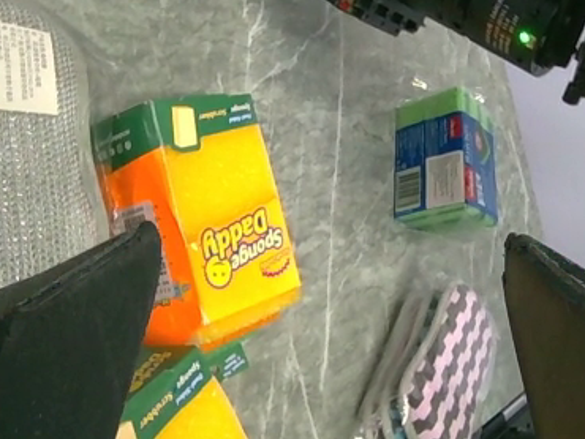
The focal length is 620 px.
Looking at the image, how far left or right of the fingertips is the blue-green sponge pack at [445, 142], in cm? 8.5 centimetres right
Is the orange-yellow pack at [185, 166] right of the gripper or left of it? left
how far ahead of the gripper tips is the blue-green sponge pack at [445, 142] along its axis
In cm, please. 29.6 centimetres
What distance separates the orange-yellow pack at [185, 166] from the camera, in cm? 30.8 centimetres
